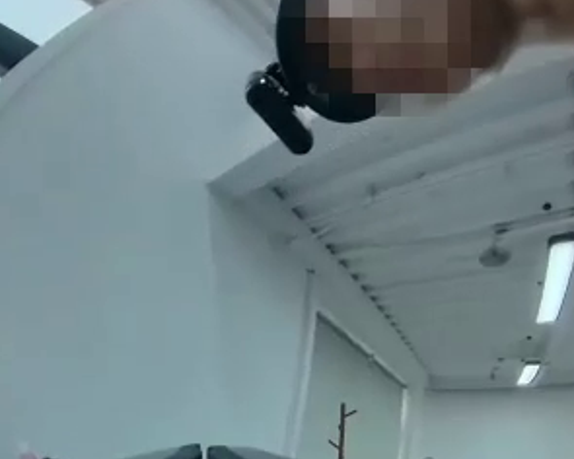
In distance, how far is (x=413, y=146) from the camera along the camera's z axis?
6.897ft

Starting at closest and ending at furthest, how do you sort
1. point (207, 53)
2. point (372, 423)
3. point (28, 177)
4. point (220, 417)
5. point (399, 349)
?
point (28, 177)
point (220, 417)
point (207, 53)
point (372, 423)
point (399, 349)

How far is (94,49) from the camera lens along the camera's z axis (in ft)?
5.340

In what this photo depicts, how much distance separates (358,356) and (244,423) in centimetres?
225.9

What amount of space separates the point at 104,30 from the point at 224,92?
3.809ft

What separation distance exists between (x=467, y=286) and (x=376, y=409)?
2099 mm

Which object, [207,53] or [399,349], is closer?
[207,53]

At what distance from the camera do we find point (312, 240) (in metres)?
2.949

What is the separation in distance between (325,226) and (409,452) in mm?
5215

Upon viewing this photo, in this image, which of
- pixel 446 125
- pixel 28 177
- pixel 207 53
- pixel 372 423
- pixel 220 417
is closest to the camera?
pixel 28 177

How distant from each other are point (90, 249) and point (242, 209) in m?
1.284

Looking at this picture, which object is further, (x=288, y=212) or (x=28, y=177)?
(x=288, y=212)

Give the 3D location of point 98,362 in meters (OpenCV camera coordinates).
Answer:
(-0.864, 0.606, 1.075)

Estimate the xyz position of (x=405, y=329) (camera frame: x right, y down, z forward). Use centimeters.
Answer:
(189.8, 147.2, 444.8)

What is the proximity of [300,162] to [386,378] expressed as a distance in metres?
3.896

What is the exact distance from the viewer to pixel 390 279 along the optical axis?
3436 millimetres

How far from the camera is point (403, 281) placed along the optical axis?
3.416 m

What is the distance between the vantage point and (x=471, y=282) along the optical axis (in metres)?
3.247

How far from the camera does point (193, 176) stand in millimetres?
2008

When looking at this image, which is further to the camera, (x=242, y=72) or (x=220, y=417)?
(x=242, y=72)

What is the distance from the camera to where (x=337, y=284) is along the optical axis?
3.282 meters

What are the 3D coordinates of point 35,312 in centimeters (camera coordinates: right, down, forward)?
(-105.9, 31.6, 91.9)

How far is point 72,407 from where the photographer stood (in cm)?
89.7
